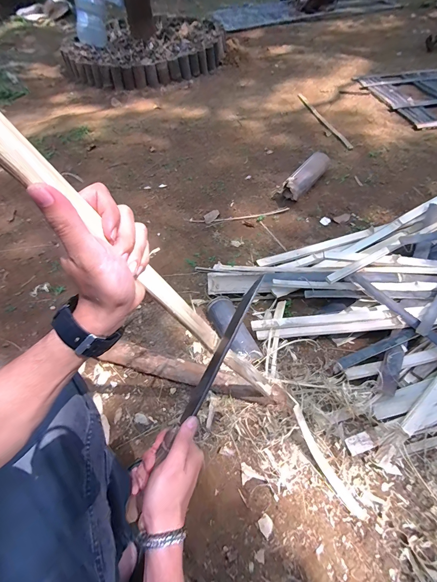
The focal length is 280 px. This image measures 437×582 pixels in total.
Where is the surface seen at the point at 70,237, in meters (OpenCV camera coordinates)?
(-0.101, -0.037, 0.195)

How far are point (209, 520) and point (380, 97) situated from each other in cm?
261.4

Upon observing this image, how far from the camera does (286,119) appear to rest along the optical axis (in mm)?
1862

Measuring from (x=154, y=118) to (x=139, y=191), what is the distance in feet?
2.81

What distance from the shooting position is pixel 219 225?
1.27 meters

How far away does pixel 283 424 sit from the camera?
0.71m

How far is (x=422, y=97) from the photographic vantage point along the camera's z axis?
199.0 cm

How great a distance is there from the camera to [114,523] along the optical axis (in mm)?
509

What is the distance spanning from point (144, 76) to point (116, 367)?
238.2 centimetres

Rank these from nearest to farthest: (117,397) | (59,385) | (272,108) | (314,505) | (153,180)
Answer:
(59,385)
(314,505)
(117,397)
(153,180)
(272,108)

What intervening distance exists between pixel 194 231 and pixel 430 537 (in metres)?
1.17

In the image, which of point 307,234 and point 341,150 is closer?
point 307,234

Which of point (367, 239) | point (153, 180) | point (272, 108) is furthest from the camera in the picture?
point (272, 108)

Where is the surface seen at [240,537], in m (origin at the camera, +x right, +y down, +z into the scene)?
(0.047, 0.523, 0.601)

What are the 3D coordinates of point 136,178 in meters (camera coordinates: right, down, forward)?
(-0.450, -0.614, 1.548)

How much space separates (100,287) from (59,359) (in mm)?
85

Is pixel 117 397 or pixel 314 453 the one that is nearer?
pixel 314 453

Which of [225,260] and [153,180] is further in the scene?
[153,180]

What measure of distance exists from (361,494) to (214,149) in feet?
5.57

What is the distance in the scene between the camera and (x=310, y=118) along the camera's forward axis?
185.4 centimetres

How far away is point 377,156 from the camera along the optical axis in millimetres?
1552

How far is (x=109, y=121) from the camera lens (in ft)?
6.35

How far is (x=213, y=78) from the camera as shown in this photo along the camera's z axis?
2.35m
